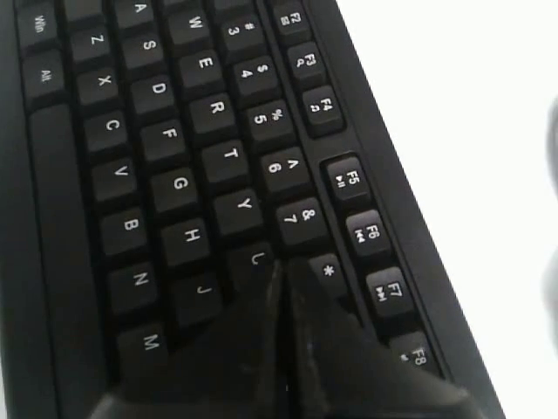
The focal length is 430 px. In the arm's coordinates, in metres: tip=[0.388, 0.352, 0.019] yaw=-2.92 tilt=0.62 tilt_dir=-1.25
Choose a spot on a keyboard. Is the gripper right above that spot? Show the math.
Keyboard: pixel (190, 143)
Where the gripper would land: (285, 312)
Offset right in the image ~ -0.034 m
Offset up in the image ~ 0.057 m
Image right, in the arm's axes = (cos(yaw), sin(yaw)) = (cos(-2.92), sin(-2.92)) = (-0.976, -0.220)
Image up, in the arm's axes = (-sin(yaw), cos(yaw)) = (0.220, -0.976)
Move = offset right * image right + offset up * image up = -0.034 * (-0.976, -0.220) + 0.057 * (0.220, -0.976) = (0.046, -0.048) m
Goal = tip + move = (0.388, 0.352) + (0.046, -0.048) = (0.434, 0.304) m
Distance to move = sqrt(0.046**2 + (-0.048)**2) = 0.066 m
Lined up (within 0.02 m)? 0.066 >= 0.02, so no
